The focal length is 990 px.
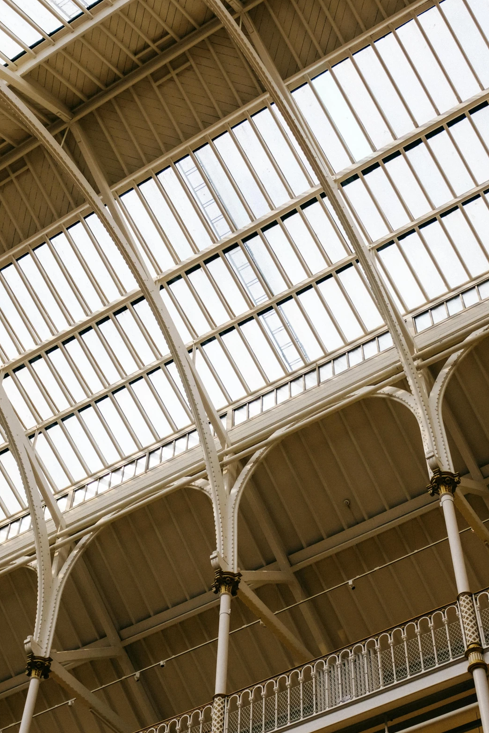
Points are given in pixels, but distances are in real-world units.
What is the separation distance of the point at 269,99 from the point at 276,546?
35.0ft

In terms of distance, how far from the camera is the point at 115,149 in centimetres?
2436

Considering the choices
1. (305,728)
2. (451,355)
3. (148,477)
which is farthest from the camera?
(148,477)

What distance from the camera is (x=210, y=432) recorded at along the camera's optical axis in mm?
22445

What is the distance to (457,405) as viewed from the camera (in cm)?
2316

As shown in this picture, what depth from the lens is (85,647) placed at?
2618 cm

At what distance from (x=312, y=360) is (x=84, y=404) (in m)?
6.28

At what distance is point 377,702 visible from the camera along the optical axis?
16.9 meters

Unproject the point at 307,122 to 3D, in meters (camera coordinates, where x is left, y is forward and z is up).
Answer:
(-1.49, 23.27, 5.75)

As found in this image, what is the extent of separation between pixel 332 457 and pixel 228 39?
10.2 meters

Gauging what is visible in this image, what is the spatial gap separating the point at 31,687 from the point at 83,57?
14308 millimetres

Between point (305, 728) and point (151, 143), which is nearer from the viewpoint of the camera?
point (305, 728)

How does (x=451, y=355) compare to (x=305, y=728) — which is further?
(x=451, y=355)

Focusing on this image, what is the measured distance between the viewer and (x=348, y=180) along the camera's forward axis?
23.4 m

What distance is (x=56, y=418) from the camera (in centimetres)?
2672

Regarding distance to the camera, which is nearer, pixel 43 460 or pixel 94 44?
pixel 94 44

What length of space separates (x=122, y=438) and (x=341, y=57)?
11313 millimetres

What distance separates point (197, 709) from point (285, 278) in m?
10.3

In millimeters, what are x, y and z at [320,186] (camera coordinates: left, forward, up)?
(-1774, 22902, 4184)

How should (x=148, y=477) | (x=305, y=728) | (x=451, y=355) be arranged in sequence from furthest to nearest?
(x=148, y=477) → (x=451, y=355) → (x=305, y=728)

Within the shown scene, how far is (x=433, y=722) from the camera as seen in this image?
16.0 meters

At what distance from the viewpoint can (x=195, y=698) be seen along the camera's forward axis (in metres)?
25.4

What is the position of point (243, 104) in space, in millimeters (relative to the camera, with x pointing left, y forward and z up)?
(28, 23398, 6227)
